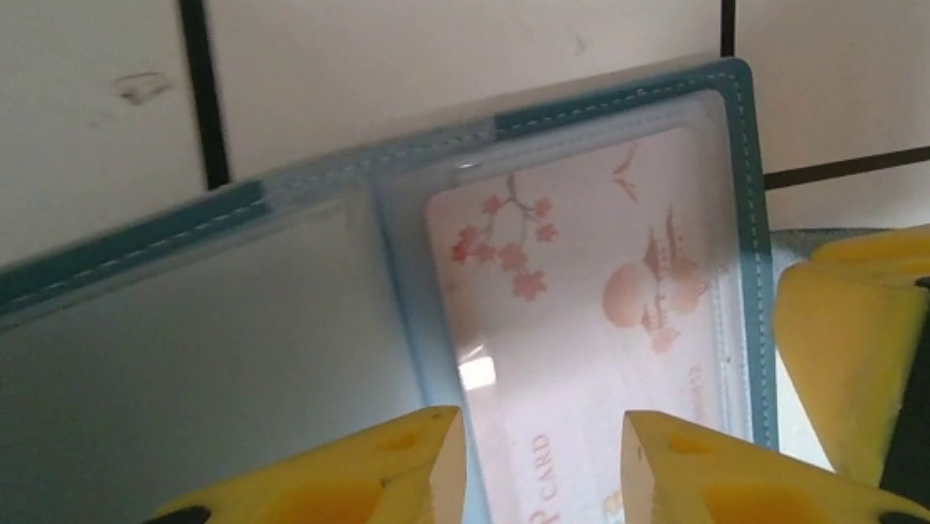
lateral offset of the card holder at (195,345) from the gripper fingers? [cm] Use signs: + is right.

-5.4

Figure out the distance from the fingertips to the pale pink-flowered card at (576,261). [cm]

4.2

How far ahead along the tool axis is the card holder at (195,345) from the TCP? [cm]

1.3

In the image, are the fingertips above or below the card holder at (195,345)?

below

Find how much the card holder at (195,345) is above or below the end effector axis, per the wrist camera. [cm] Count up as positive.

+0.6

